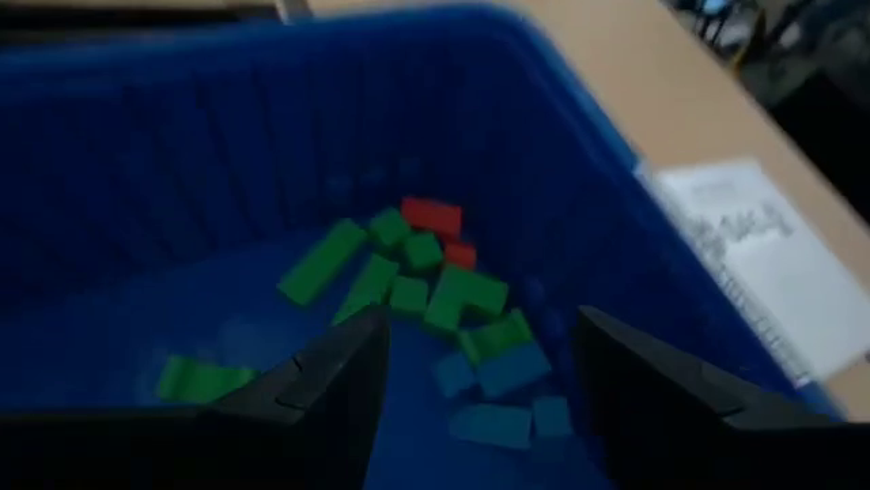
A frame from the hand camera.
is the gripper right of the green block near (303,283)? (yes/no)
Yes.
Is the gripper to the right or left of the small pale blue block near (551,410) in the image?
Left.
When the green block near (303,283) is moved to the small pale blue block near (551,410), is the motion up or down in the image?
Down.
